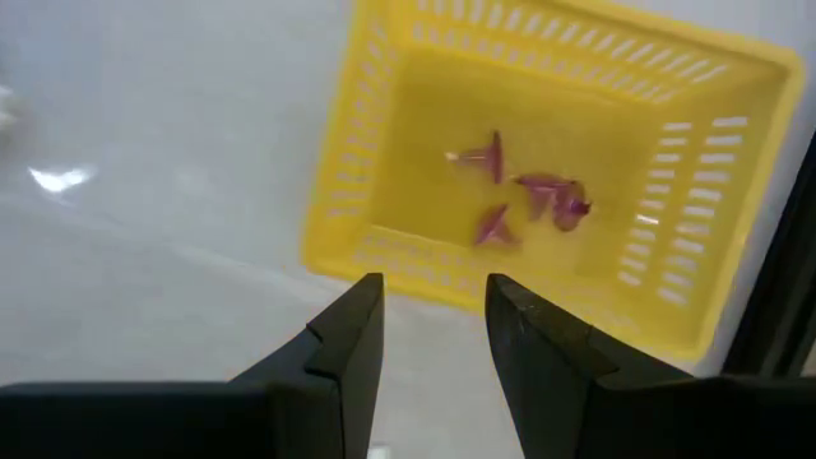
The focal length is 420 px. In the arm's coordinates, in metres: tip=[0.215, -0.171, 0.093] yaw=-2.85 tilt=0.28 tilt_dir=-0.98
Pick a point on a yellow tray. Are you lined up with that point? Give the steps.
Yellow tray: pixel (381, 249)
Going straight down, the gripper lands at: (444, 255)
Offset right in the image ~ -0.027 m
Offset up in the image ~ 0.003 m
Image right, in the arm's axes = (cos(yaw), sin(yaw)) = (cos(-2.85), sin(-2.85)) = (-0.958, -0.287)
Image up, in the arm's axes = (-sin(yaw), cos(yaw)) = (0.287, -0.958)
Move = offset right * image right + offset up * image up = -0.027 * (-0.958, -0.287) + 0.003 * (0.287, -0.958) = (0.027, 0.005) m
New position = tip + move = (0.215, -0.171) + (0.027, 0.005) = (0.242, -0.166) m
Distance to move = sqrt(0.027**2 + 0.005**2) = 0.027 m
Lined up (within 0.02 m)? 0.027 >= 0.02, so no
